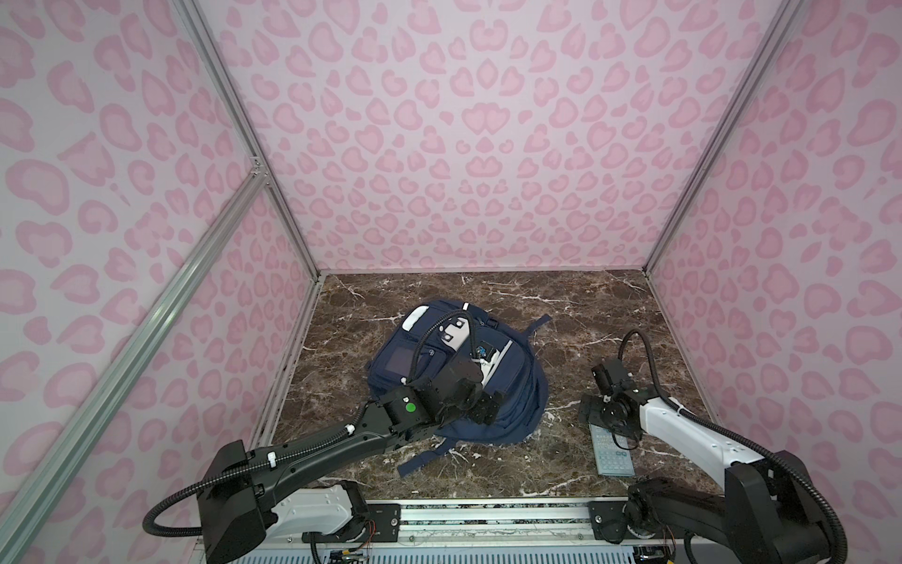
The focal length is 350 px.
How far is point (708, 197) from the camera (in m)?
0.98
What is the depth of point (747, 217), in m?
0.85
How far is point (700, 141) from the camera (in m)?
0.93
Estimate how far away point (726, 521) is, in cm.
44.9
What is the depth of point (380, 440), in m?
0.49
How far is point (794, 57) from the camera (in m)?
0.72
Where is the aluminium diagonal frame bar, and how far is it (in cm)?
(189, 260), 71.0 cm
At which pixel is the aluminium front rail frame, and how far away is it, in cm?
(453, 527), 74.9 cm
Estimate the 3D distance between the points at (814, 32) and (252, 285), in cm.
135.8
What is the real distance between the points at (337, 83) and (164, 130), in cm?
36.6
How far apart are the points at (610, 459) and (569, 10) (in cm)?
98.6
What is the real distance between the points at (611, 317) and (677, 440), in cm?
59.7
